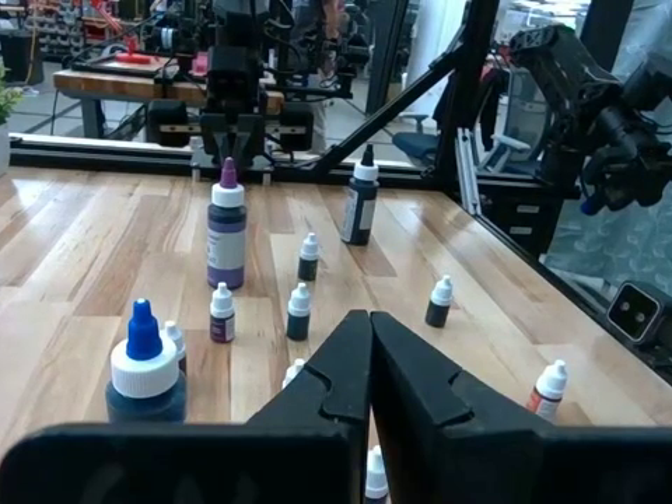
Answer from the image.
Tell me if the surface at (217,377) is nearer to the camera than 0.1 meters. No
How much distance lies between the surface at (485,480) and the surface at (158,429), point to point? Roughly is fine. 0.03 meters
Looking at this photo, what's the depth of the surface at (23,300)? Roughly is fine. 0.37 meters
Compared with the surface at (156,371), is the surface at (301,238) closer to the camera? No
